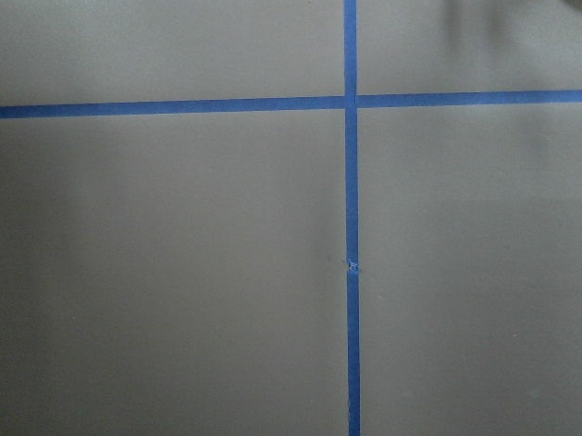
| the point at (424, 90) camera range (inches) | 13 |
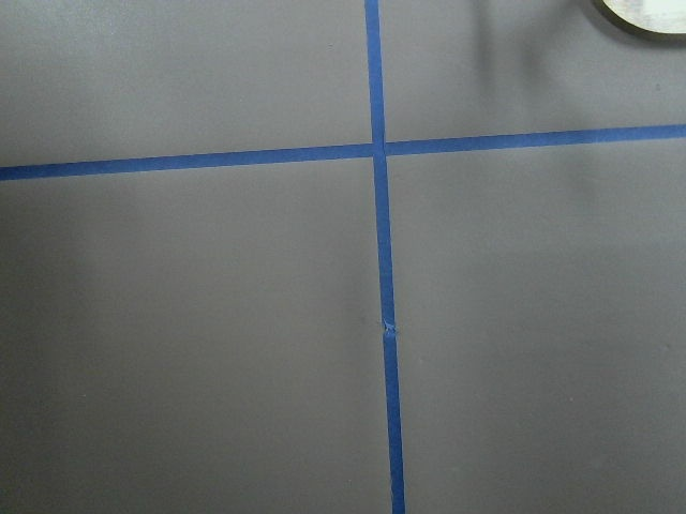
| the point at (624, 346) camera range (inches) | 15 |
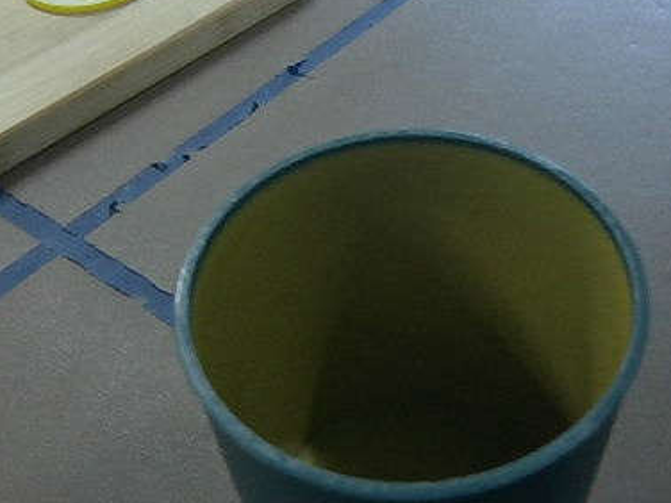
| the point at (484, 478) camera range (inches) | 5 |
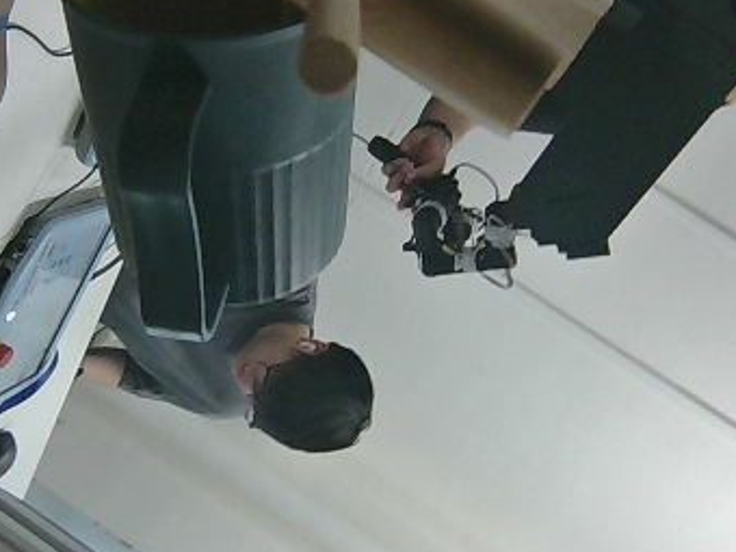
| the point at (667, 449) camera range (inches) | 107 |
